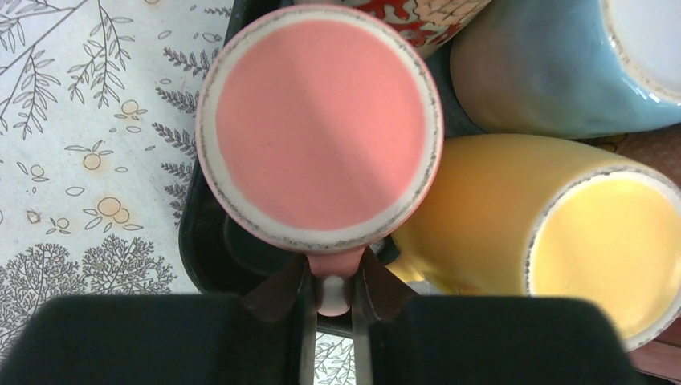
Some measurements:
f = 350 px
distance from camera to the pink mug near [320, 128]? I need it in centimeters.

The camera is 8.0 centimeters from the pink mug near [320, 128].

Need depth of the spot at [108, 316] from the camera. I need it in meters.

About 0.032 meters.

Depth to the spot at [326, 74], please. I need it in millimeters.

Close to 79 millimeters.

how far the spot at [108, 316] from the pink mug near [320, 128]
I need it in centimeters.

About 5.8 centimeters, straight-line.

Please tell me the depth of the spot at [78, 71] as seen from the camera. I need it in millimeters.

Looks like 168 millimeters.

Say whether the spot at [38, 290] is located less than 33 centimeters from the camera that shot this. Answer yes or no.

Yes.

